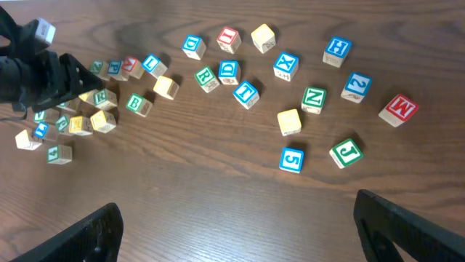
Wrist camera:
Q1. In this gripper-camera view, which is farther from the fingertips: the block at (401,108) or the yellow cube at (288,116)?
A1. block

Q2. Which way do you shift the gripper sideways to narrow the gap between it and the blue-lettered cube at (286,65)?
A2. right

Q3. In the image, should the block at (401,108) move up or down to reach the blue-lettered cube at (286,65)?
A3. up

